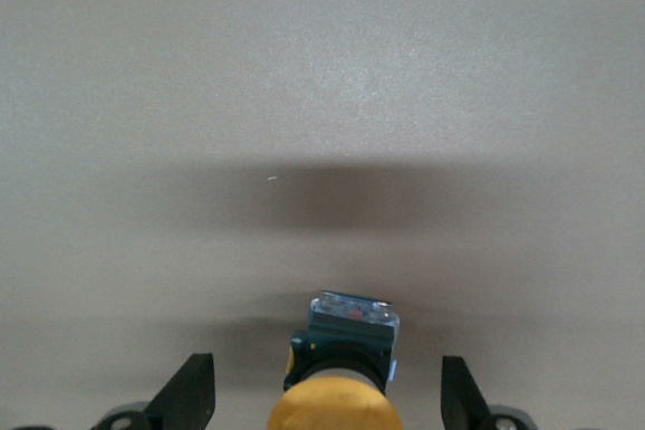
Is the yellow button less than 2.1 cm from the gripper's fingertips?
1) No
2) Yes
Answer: 1
